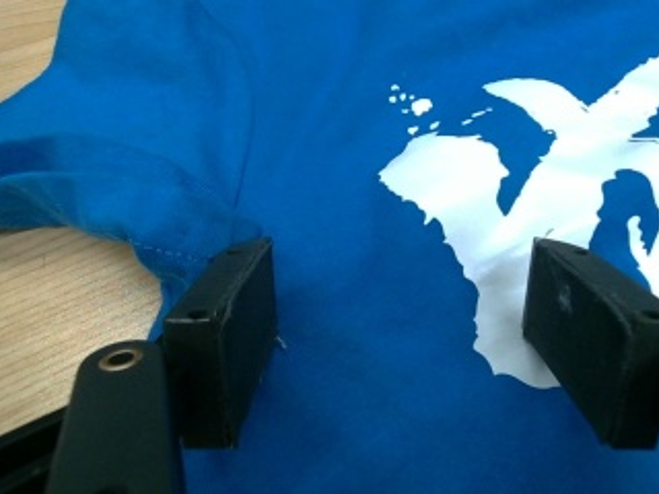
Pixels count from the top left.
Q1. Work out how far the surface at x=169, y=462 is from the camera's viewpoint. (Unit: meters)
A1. Close to 0.048 m.

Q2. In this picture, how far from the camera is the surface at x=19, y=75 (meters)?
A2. About 0.160 m from the camera.

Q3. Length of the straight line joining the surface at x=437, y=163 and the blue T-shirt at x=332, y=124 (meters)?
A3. About 0.035 m, straight-line.

